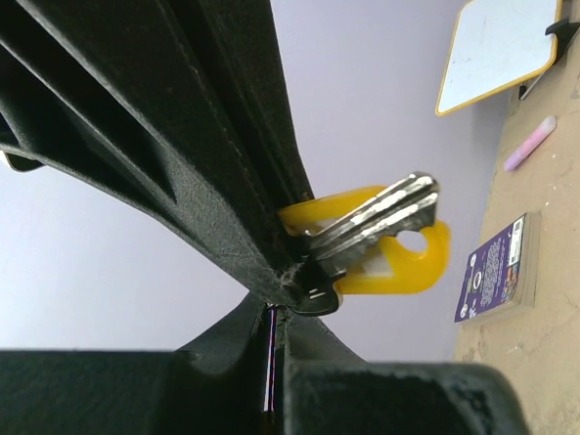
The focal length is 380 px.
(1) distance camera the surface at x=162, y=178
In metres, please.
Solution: About 0.083 m.
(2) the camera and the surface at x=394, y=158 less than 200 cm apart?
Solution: Yes.
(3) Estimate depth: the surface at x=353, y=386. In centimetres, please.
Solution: About 3.3 cm.
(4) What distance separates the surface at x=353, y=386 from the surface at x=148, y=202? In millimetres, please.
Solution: About 73 mm.
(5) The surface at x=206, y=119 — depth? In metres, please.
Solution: About 0.066 m.
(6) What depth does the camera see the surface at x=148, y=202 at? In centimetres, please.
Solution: About 9.2 cm.
